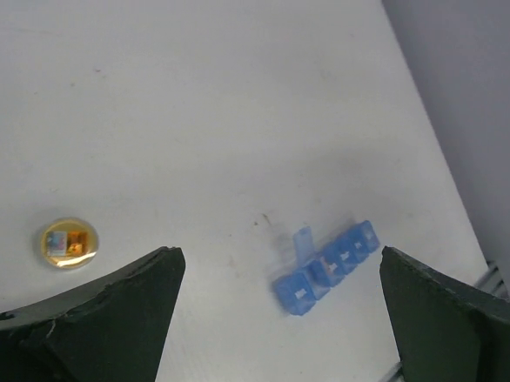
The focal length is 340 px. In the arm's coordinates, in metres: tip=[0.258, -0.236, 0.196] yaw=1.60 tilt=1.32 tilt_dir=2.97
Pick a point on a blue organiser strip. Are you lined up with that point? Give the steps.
Blue organiser strip: pixel (324, 269)
Where the gripper would land if lowered vertically: (150, 296)
Offset right in the image ≈ 0.177 m
Offset up in the image ≈ 0.043 m
Image right, in the arm's axes = (cos(yaw), sin(yaw)) = (cos(1.60), sin(1.60)) = (-0.029, 1.000)
Image up, in the arm's axes = (-sin(yaw), cos(yaw)) = (-1.000, -0.029)
Move = offset right * image right + offset up * image up = 0.177 * (-0.029, 1.000) + 0.043 * (-1.000, -0.029) = (-0.048, 0.176) m
Target = tip + move = (0.258, -0.236) + (-0.048, 0.176) = (0.210, -0.060) m
Distance to move = sqrt((-0.048)^2 + 0.176^2) = 0.182 m
Lined up (within 0.02 m)? 0.182 >= 0.02, so no
